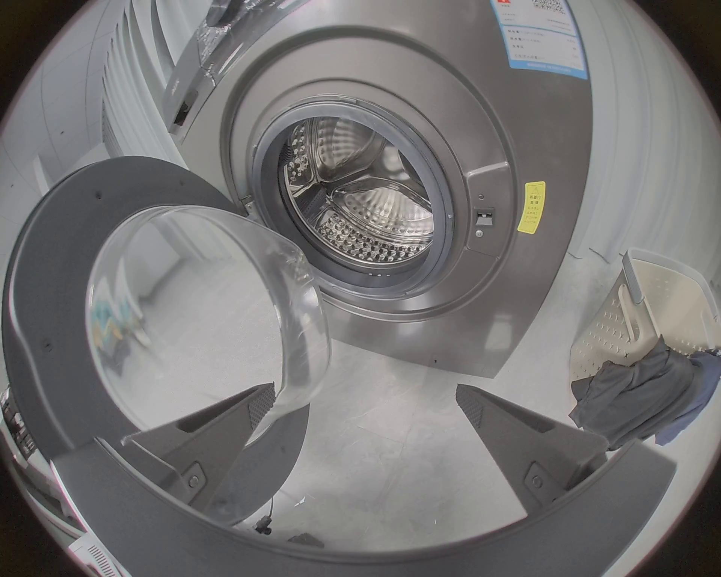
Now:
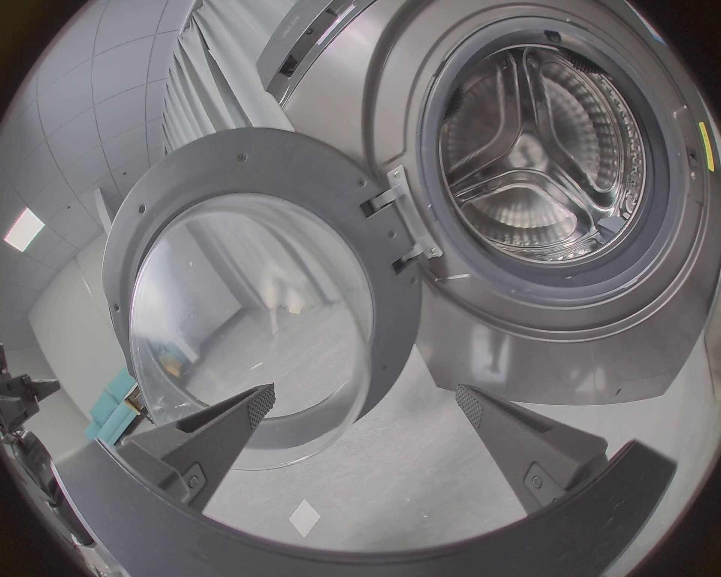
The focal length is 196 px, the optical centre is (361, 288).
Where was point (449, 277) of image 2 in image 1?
[294, 266]
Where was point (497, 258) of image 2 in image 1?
[325, 256]
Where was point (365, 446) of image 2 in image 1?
[272, 375]
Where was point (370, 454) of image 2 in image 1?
[275, 380]
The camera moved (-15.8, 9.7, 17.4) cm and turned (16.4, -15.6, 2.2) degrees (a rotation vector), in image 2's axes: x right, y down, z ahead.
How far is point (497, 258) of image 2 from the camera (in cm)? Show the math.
Match in image 1: (325, 256)
Lens distortion: too large to triangulate
Estimated depth ≈ 24.7 cm
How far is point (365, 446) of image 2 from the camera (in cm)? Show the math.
Match in image 1: (272, 375)
Lens distortion: too large to triangulate
Estimated depth ≈ 44.9 cm
